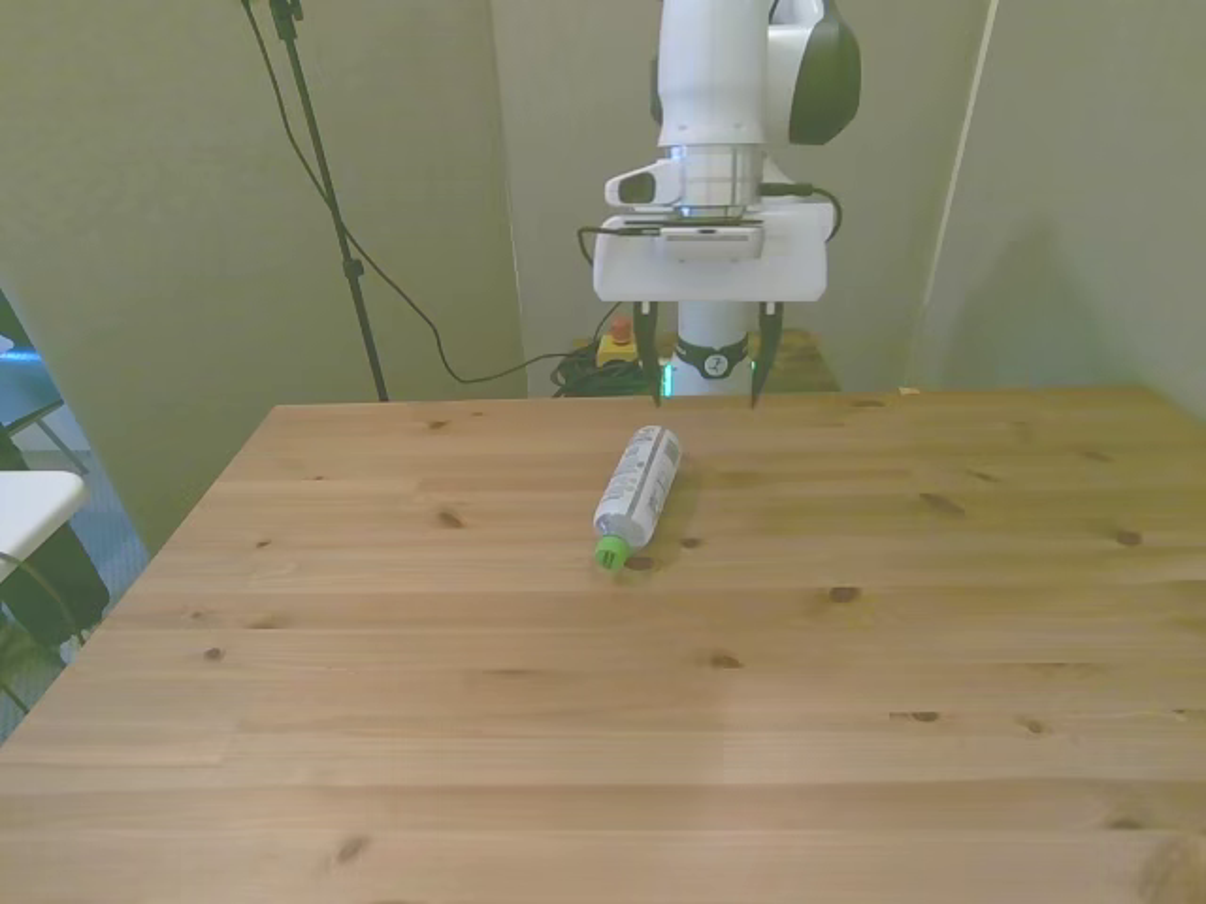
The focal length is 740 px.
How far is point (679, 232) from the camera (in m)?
0.622
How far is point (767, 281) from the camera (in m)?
0.625
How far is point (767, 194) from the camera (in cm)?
61.3
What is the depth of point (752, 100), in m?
0.570
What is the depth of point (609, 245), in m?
0.633
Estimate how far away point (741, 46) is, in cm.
54.8
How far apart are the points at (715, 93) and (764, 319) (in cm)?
18.6
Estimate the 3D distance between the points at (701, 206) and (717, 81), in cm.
8.9
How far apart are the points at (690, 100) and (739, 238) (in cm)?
11.5
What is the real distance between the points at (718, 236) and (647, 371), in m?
0.134
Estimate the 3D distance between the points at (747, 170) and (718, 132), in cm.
3.7
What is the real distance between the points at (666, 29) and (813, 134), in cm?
16.4
